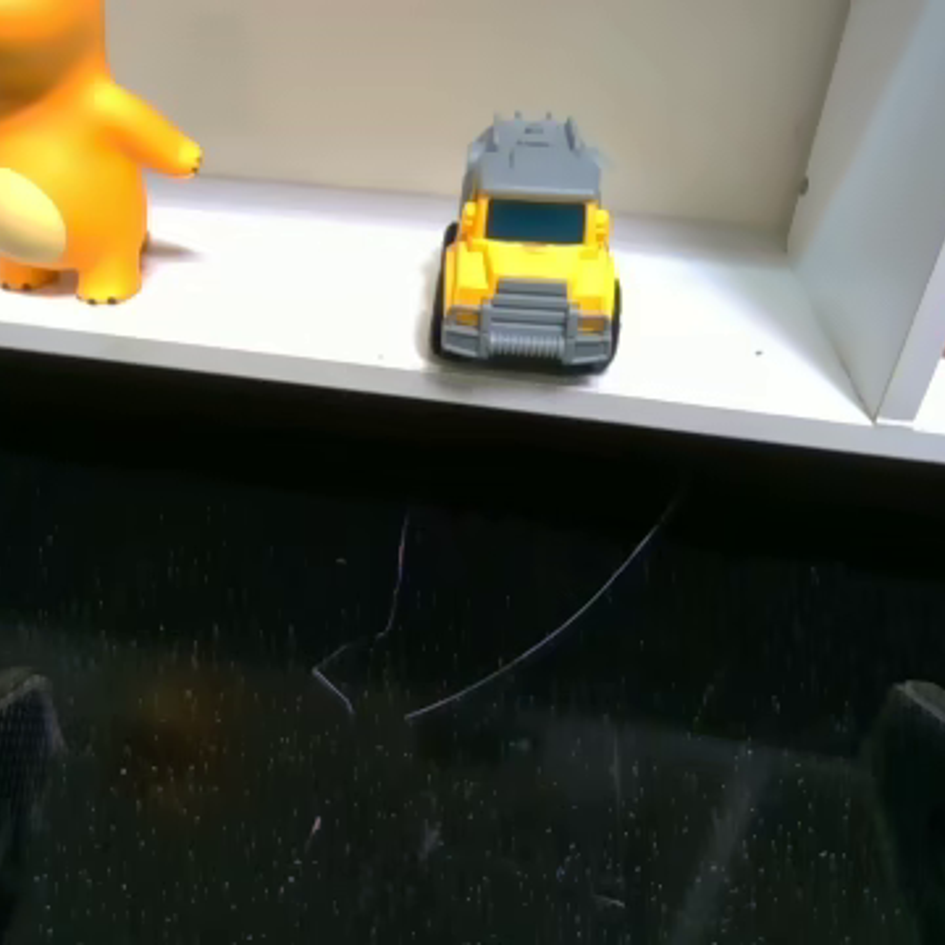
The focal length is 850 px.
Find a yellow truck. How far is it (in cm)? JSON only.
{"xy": [526, 305], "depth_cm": 26.8}
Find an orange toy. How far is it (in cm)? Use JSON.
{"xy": [66, 135], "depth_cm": 30.0}
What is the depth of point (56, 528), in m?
0.369
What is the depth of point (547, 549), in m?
0.369
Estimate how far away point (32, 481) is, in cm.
39.6
